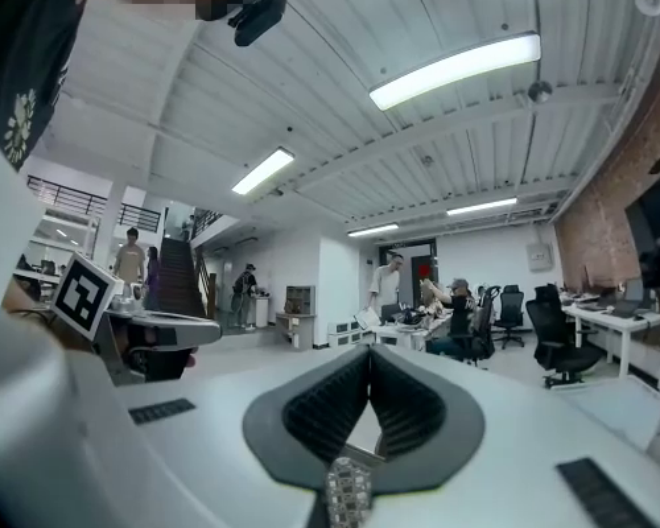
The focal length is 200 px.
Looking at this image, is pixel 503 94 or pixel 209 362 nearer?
pixel 503 94

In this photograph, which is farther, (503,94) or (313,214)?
(313,214)

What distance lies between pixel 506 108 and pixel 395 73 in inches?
41.91

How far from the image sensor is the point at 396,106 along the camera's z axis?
1.499m

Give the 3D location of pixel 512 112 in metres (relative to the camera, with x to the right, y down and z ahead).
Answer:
(1.551, -1.342, 0.999)

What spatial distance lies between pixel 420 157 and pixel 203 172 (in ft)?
10.587

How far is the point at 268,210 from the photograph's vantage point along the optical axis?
13.575 feet

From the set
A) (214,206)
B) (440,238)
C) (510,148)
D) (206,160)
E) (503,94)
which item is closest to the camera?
(503,94)

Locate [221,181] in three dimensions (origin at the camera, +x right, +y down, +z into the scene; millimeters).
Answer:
(-1864, -1327, 3079)

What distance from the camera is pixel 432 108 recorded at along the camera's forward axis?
56.44 inches

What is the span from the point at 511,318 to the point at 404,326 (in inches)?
106.16

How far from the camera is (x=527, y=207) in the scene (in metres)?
2.579

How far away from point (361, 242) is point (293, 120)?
3.764 metres

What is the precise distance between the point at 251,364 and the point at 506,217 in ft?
18.458

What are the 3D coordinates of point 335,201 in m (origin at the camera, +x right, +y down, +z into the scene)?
(0.091, -1.197, 3.711)

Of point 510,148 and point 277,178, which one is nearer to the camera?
point 510,148

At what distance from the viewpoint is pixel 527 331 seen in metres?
3.008

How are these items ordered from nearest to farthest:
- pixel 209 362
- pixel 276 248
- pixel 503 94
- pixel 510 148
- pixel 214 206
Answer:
pixel 503 94, pixel 510 148, pixel 209 362, pixel 214 206, pixel 276 248

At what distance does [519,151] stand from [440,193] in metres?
1.521

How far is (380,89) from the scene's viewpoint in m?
1.031

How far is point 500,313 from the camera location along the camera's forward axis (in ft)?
9.577

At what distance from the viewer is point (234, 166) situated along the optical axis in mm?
2669

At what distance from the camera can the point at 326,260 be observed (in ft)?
14.259
